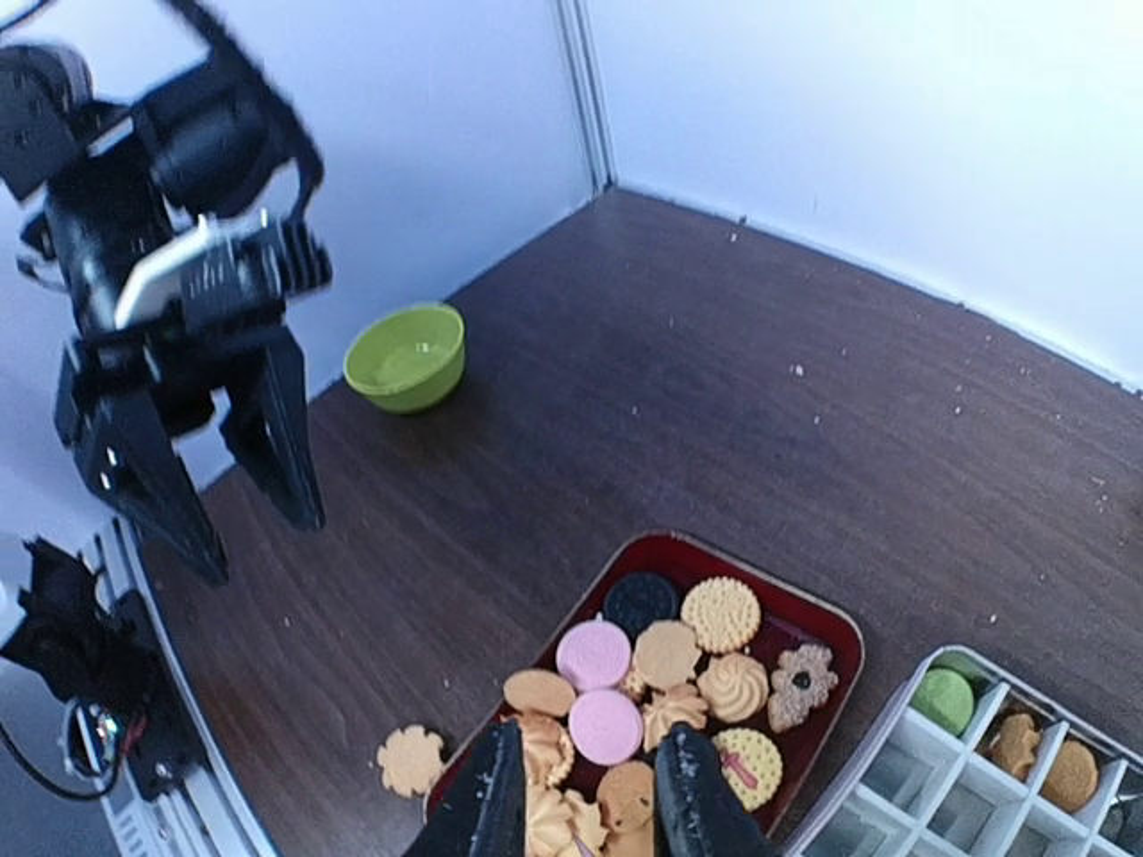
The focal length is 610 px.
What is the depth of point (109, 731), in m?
0.335
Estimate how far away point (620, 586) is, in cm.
36.7
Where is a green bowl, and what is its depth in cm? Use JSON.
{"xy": [402, 361], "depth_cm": 55.0}
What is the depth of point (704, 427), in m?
0.458
